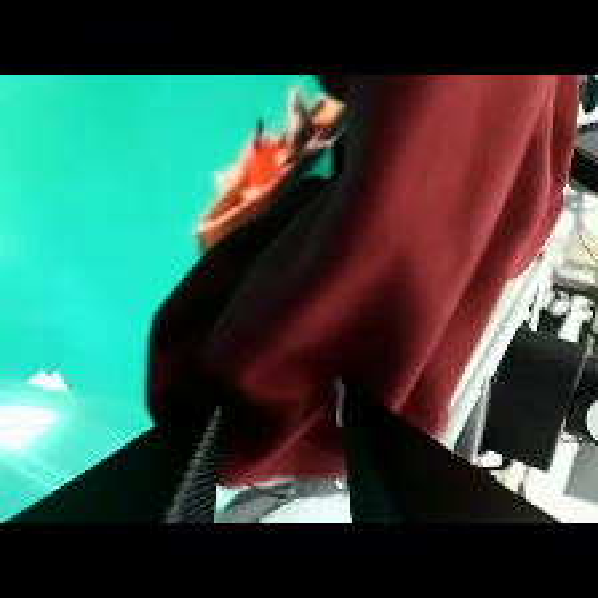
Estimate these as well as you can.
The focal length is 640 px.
> Could you estimate how far the point at (33, 489) is from the camera?
19 cm
> Which of the point at (311, 503) and the point at (97, 356) is the camera farther from?
the point at (311, 503)
> Compute the norm of the vector from the point at (25, 356) to the point at (110, 134).
7 cm
> Could you tell me how far apart the point at (97, 356) and the point at (33, 489) really are?
4 cm
> The point at (311, 503) and the point at (94, 356): distance?
22 cm
> what is distance of the point at (38, 222) to the camera
17 cm
> Can you tell how far the point at (94, 356) is from the camera?
20 cm
> The point at (110, 134) is how far from the camera?
18 cm
